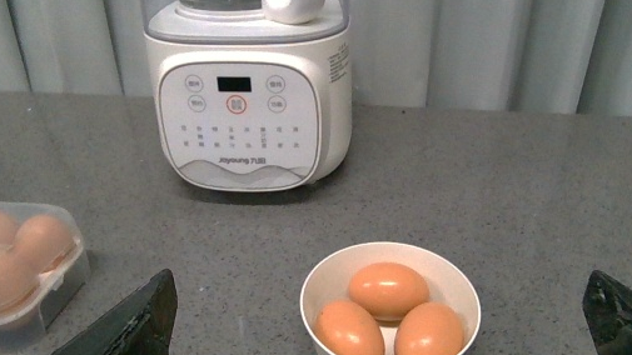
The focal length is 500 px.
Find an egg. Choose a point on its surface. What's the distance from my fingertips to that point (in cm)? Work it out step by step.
Where the fingertips would meet: pixel (369, 283), depth ≈ 10.0 cm
Egg: pixel (344, 328), depth ≈ 31.5 cm
Forward = object depth - fingertip depth = 31.5 - 10.0 = 21.5 cm
Right of the fingertips ≈ 0.1 cm
Down from the fingertips ≈ 7.7 cm
Distance = sqrt(forward^2 + right^2 + down^2) = sqrt(21.5^2 + 0.1^2 + 7.7^2) = 22.8 cm
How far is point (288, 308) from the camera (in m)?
0.384
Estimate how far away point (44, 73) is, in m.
0.768
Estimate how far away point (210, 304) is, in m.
0.388
